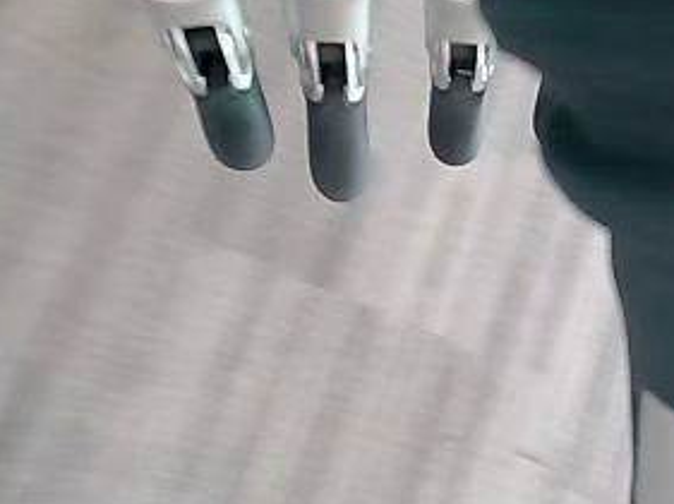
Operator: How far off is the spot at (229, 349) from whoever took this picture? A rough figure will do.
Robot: Approximately 65 cm.
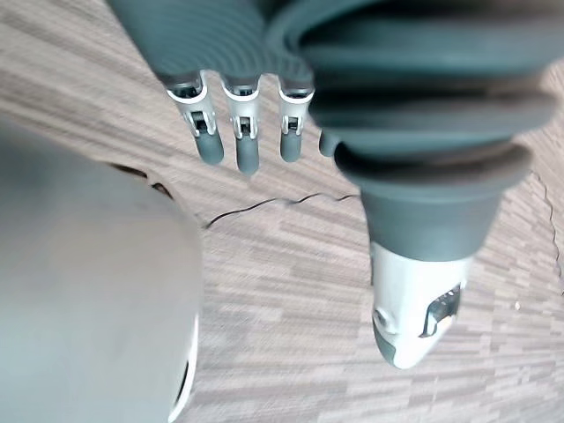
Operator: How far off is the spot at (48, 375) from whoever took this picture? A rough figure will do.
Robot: Approximately 9 cm.
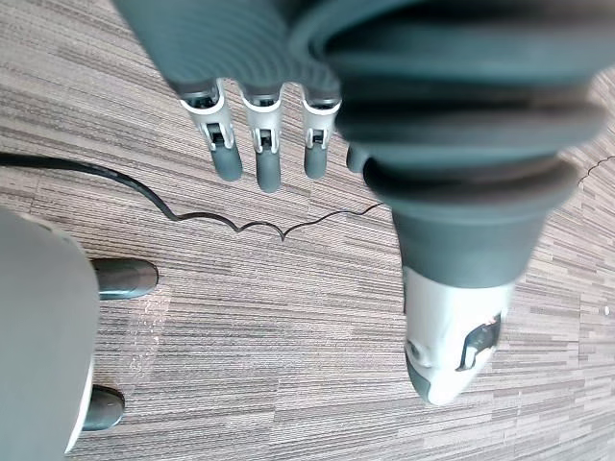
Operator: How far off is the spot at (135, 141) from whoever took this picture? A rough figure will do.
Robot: Approximately 54 cm.
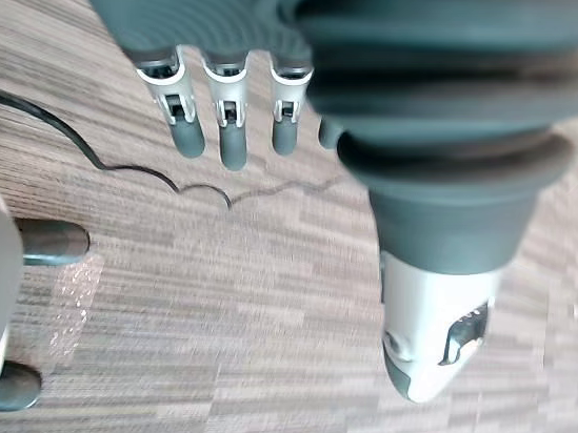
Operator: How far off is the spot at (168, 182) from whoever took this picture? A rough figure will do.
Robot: Approximately 61 cm.
